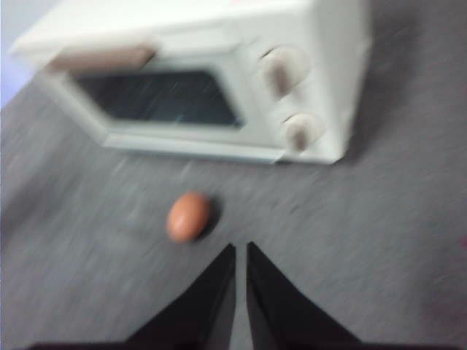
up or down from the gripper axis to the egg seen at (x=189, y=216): down
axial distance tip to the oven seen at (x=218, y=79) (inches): 8.7
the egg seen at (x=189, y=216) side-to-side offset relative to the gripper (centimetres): left by 5.5
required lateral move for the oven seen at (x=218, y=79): left
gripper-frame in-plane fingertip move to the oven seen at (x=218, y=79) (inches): left by 0.8, then up by 1.7
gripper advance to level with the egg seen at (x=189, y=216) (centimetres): 21.4
